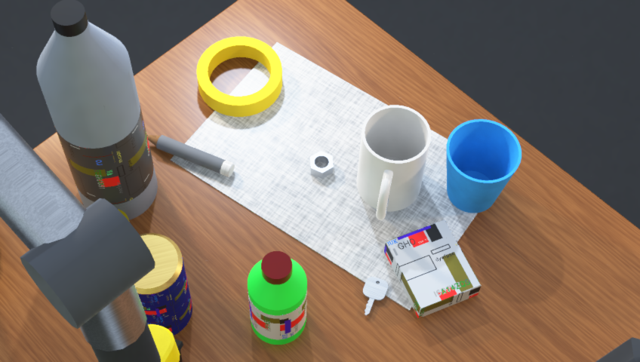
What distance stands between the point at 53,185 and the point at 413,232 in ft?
1.782

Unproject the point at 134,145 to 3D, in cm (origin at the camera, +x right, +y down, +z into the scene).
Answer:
(-19.0, -3.6, 105.6)

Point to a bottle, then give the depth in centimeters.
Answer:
[278, 299], 100.1 centimeters

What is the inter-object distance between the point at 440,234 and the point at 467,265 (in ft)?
0.153

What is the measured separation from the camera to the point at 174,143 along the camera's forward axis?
3.898ft

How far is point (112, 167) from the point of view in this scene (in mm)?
1058

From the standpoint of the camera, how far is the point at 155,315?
102.9 centimetres

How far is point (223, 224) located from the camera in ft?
3.798

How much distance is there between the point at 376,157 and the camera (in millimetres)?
1082

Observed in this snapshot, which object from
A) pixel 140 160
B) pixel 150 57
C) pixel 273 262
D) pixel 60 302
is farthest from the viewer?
pixel 150 57

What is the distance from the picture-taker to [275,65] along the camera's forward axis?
123.9 cm

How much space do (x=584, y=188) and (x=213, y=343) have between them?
462 millimetres

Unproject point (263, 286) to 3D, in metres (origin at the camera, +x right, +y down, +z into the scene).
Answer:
(-0.055, 0.103, 1.000)

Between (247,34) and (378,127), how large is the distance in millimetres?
253

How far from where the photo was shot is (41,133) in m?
2.087

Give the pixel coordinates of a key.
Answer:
(374, 291)

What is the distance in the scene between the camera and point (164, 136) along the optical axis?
1.194m

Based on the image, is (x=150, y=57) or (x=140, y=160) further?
(x=150, y=57)

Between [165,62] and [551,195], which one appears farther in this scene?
[165,62]
